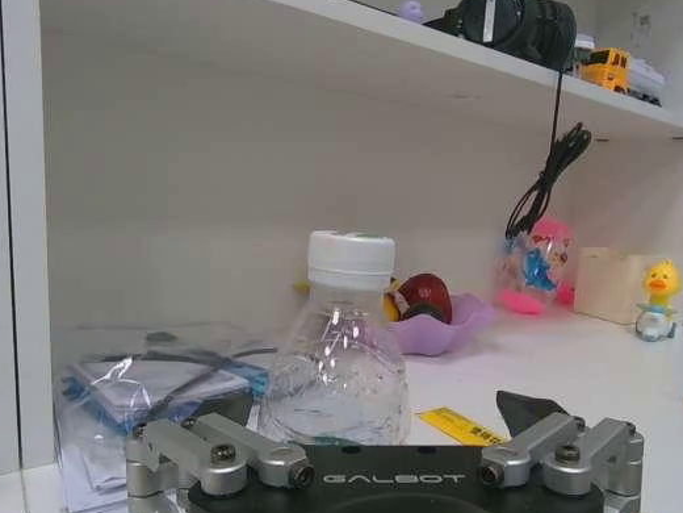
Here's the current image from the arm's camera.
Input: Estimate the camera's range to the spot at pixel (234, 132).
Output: Approximately 62.9 cm.
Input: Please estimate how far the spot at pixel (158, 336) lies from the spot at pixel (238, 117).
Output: Approximately 27.9 cm.
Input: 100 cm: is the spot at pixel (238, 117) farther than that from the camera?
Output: No.
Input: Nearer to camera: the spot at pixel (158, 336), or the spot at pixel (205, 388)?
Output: The spot at pixel (205, 388).
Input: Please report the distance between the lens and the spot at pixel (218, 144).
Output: Approximately 61.9 cm.
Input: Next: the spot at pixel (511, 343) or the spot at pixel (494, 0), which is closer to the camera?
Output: The spot at pixel (494, 0).
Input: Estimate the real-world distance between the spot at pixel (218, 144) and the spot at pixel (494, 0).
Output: Approximately 35.3 cm.
